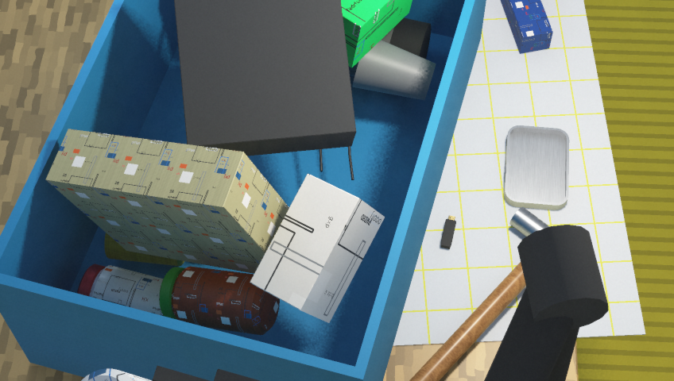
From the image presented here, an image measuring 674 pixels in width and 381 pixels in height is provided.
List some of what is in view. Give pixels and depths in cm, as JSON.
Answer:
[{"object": "box", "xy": [317, 248], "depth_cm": 123.9}, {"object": "plug", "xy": [448, 232], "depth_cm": 149.0}]

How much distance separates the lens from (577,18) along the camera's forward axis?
5.461ft

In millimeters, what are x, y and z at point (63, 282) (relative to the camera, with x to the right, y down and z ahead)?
(-321, 108, 1433)

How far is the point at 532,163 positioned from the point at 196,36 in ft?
1.548

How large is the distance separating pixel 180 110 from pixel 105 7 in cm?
21.1

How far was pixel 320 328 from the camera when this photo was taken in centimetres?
143.4

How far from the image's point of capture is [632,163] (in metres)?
2.635

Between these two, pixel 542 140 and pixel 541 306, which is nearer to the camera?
pixel 541 306

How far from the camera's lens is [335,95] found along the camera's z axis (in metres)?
1.328

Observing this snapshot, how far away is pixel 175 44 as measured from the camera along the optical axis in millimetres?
1634

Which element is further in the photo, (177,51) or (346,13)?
(177,51)

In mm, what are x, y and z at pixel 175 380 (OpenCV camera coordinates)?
(-132, 155, 996)

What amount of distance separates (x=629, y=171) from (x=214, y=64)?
1.509m

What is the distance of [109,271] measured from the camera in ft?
4.596

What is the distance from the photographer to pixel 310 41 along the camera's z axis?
133.9 cm

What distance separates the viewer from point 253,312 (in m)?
1.287

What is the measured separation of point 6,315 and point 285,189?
1.281ft

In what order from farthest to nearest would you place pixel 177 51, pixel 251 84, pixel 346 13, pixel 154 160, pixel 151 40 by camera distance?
pixel 177 51, pixel 151 40, pixel 346 13, pixel 251 84, pixel 154 160
